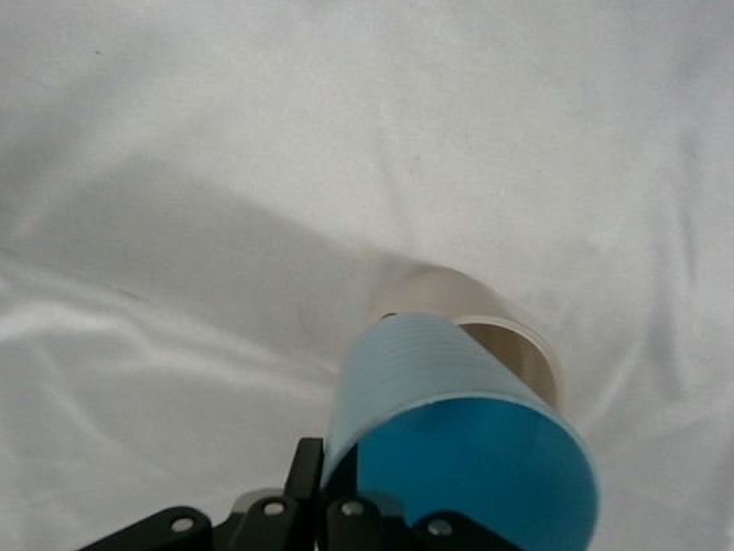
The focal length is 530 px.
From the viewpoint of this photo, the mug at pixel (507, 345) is two hundred sixty-four millimetres away.
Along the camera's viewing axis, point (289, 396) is three hundred twenty-six millimetres out.
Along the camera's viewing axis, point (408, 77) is two hundred seventy-eight millimetres out.
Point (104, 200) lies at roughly two hundred eighty-four millimetres from the camera.
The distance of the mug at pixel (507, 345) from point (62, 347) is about two hundred fifty-five millimetres.
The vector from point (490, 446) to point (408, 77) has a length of one hundred eighty-nine millimetres.
